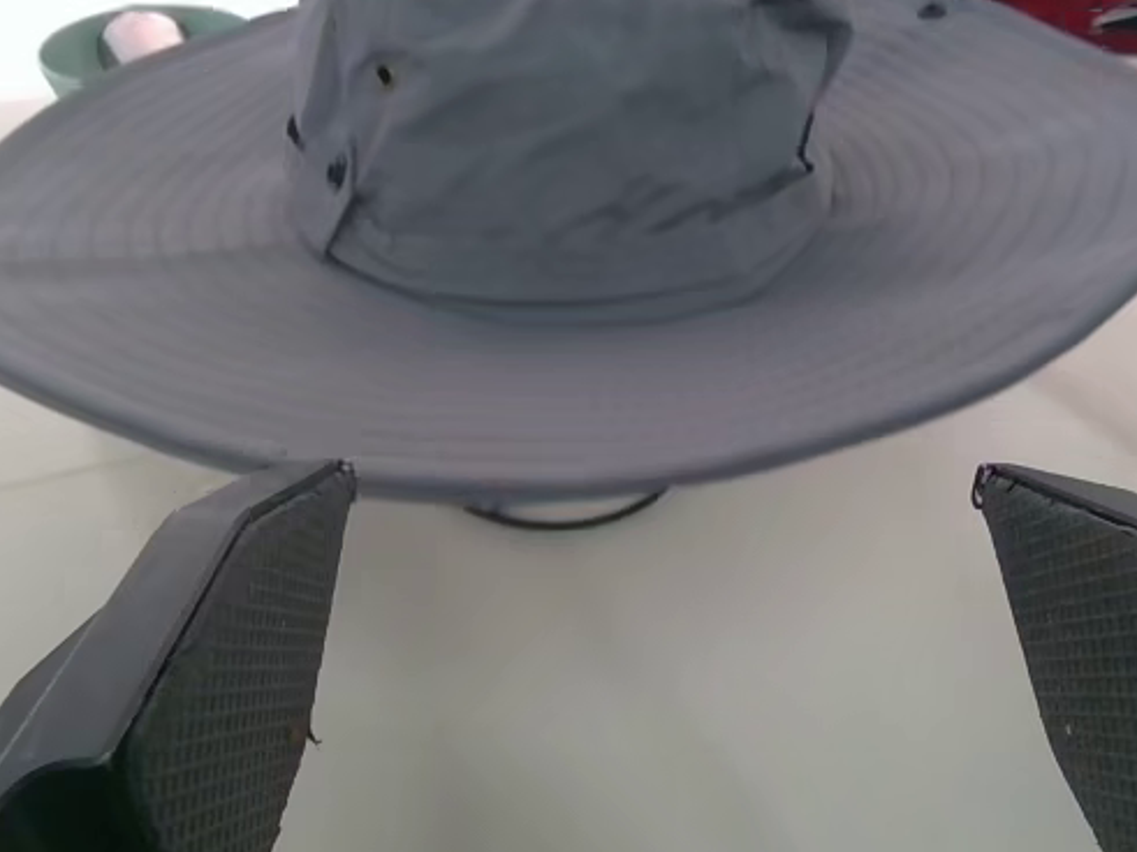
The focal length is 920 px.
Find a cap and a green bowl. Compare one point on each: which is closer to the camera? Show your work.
Cap: pixel (559, 72), depth ≈ 21.4 cm
Green bowl: pixel (77, 54), depth ≈ 53.6 cm
Depths: 21.4 < 53.6
Answer: cap
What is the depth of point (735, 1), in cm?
21.7
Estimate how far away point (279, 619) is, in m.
0.080
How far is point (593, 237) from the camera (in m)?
0.229
